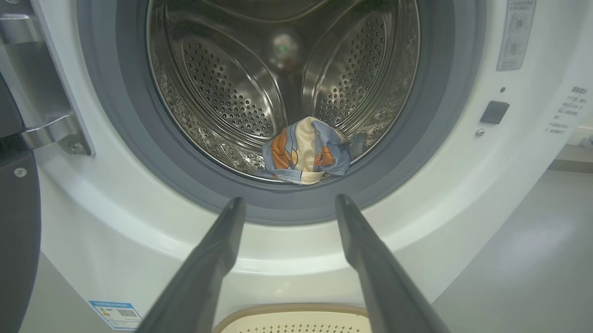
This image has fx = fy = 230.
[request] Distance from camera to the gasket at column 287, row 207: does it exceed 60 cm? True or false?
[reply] False
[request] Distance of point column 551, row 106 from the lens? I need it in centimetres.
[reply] 19.9 cm
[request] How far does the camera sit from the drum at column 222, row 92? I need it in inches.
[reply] 21.2 in
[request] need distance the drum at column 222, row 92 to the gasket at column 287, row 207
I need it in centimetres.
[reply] 38.8 cm
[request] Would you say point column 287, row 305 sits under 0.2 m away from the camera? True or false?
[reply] False
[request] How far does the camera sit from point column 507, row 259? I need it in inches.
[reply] 26.6 in
